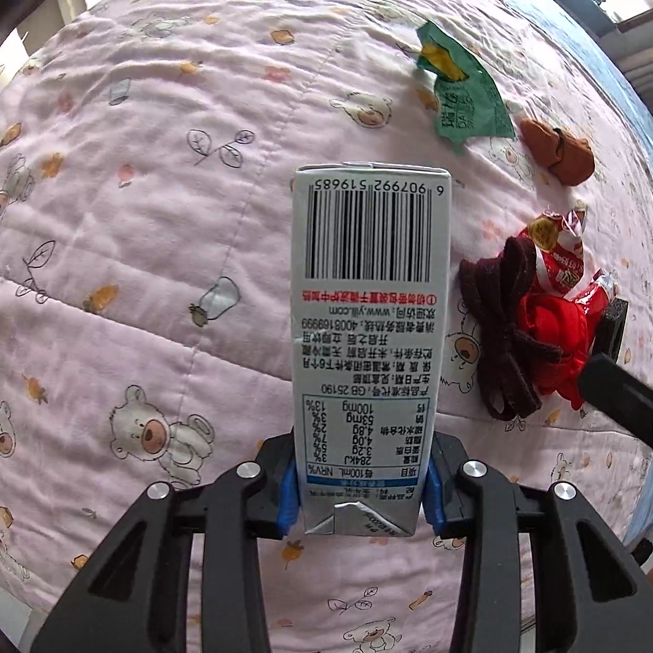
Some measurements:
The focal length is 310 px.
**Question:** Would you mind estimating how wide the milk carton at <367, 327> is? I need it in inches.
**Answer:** 1.4

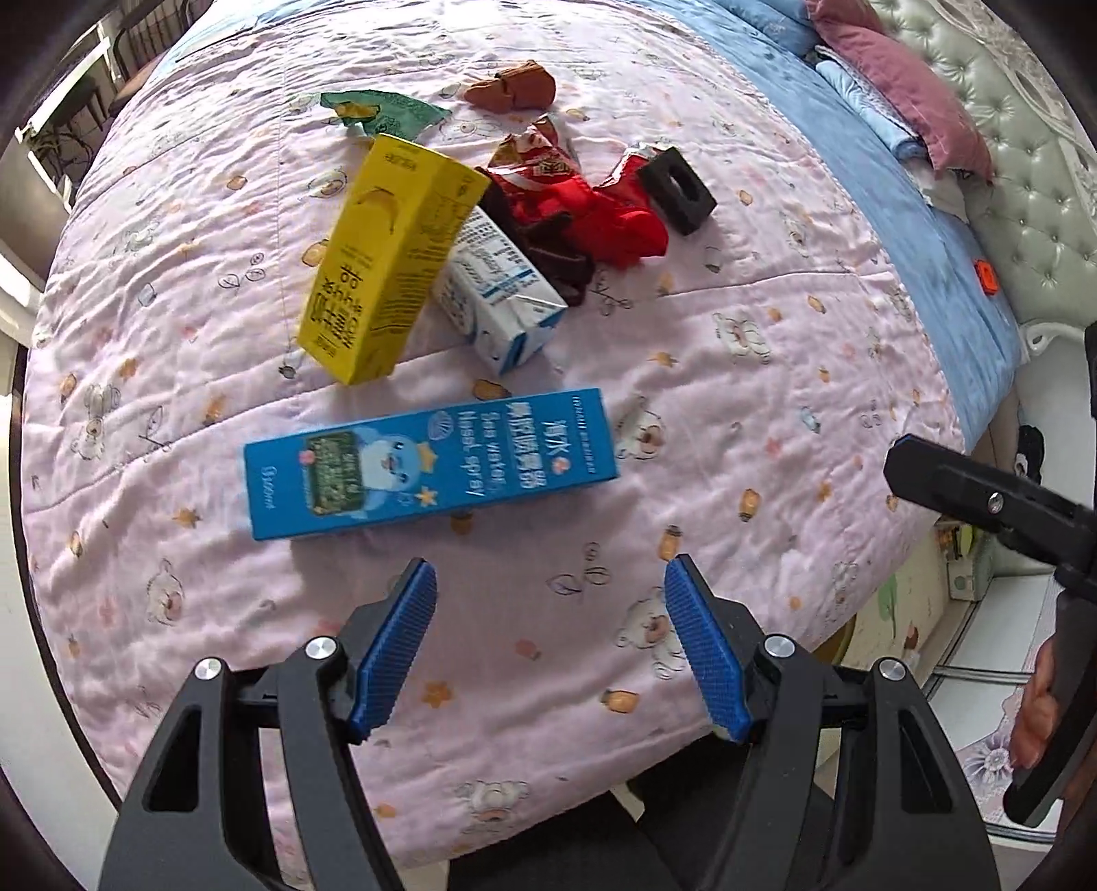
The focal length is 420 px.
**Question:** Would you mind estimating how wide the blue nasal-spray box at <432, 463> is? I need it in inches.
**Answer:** 1.8

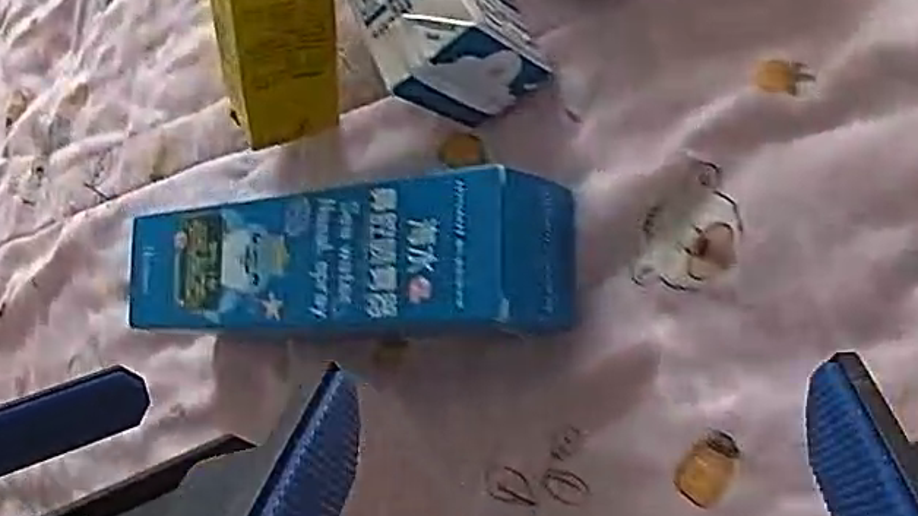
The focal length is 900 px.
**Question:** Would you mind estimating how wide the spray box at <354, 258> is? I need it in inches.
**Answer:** 1.9

